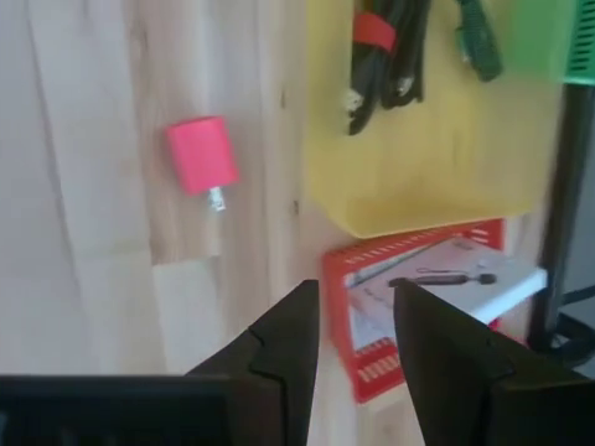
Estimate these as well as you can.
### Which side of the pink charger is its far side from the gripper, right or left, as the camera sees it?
left

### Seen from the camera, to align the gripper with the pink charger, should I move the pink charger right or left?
right

